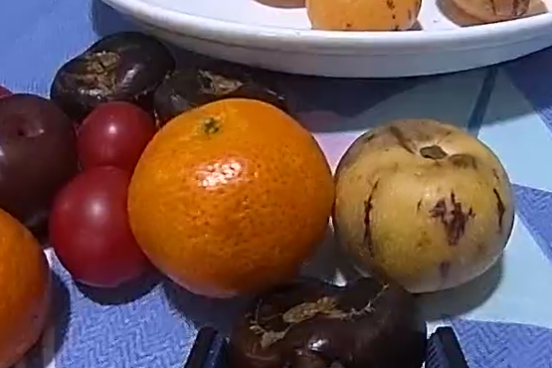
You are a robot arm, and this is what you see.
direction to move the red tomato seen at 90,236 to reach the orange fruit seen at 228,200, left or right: right
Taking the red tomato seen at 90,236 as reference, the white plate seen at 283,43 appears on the right side in the photo.
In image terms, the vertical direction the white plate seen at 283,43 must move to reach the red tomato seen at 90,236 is down.
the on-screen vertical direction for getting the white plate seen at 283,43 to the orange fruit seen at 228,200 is down
